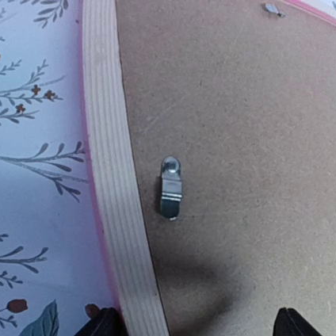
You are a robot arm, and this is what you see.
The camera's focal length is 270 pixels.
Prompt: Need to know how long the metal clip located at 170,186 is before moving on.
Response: roughly 0.026 m

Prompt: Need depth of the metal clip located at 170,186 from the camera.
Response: roughly 0.107 m

